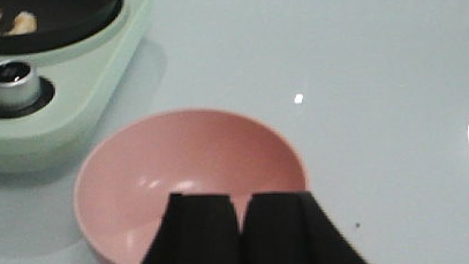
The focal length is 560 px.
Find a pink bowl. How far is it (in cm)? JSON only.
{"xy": [189, 150], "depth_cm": 38.3}
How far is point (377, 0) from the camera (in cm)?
66.9
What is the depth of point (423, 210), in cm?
39.3
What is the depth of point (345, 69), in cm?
54.4
